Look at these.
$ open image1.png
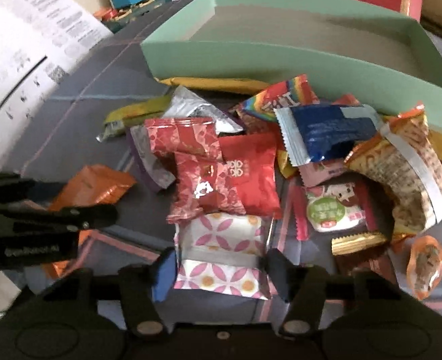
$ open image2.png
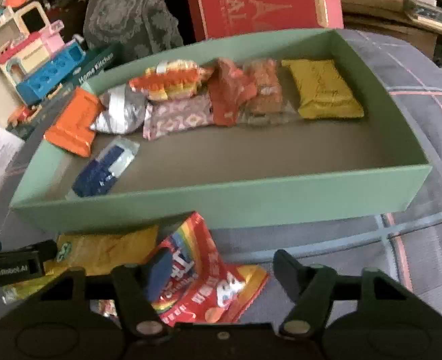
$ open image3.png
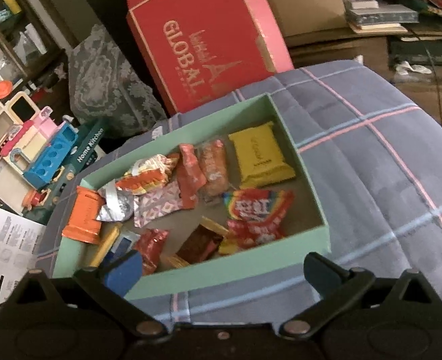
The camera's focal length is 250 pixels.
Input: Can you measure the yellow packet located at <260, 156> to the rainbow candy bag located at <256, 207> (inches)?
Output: 3.3
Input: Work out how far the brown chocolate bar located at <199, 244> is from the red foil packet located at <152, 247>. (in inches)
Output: 2.4
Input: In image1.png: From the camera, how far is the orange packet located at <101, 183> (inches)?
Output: 7.5
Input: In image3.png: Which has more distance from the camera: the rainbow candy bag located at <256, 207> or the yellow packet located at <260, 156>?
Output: yellow packet
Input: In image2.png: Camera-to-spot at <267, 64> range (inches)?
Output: 10.8
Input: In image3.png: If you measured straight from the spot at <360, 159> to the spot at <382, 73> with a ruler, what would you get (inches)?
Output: 19.6
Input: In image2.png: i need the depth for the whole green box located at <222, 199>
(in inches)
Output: 6.4
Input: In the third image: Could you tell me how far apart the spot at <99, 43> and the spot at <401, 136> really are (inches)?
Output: 45.8
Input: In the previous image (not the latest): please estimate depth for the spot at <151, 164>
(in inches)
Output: 10.2
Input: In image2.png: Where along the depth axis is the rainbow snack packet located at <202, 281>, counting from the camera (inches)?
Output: 6.0
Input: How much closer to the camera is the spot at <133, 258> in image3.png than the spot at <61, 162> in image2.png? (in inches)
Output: 7.2
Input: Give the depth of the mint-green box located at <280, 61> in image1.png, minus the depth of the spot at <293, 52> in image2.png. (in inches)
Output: -2.4
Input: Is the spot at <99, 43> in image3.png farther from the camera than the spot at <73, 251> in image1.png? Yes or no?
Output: Yes
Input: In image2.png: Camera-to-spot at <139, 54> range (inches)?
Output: 36.0
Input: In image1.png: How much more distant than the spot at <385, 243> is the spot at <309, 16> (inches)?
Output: 8.0
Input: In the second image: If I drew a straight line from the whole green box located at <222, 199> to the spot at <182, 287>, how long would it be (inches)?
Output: 2.5
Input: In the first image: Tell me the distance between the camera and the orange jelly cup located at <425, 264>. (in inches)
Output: 5.4
